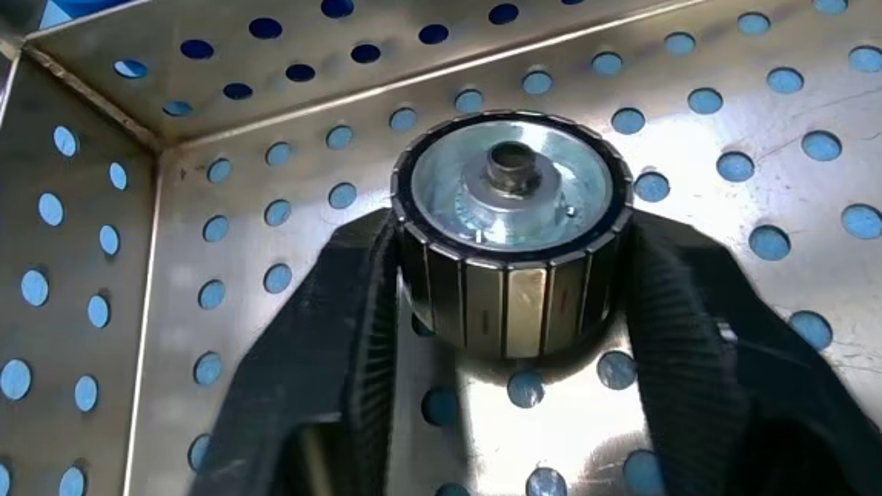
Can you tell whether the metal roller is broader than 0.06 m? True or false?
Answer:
False.
